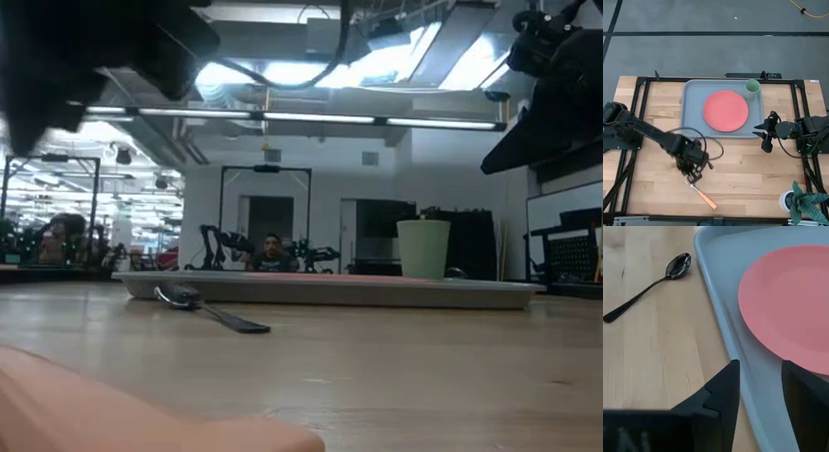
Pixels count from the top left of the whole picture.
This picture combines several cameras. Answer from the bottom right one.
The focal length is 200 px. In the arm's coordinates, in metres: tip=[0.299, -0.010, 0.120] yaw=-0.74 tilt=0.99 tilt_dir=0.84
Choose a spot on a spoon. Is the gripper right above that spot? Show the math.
Spoon: at (648, 287)
Going straight down, the gripper lands at: (753, 425)
Error right in the picture ≈ -0.160 m
Error up in the picture ≈ 0.206 m
Picture right, in the arm's axes = (cos(yaw), sin(yaw)) = (cos(-0.74), sin(-0.74)) = (0.738, -0.674)
Picture up, in the arm's axes = (-sin(yaw), cos(yaw)) = (0.674, 0.738)
Move = error right × picture right + error up × picture up = -0.160 × (0.738, -0.674) + 0.206 × (0.674, 0.738) = (0.021, 0.260) m
Goal = tip + move = (0.299, -0.010) + (0.021, 0.260) = (0.320, 0.250) m
Length of the move = √(0.021² + 0.260²) = 0.261 m
Lined up (within 0.02 m)? 0.261 ≥ 0.02, so no
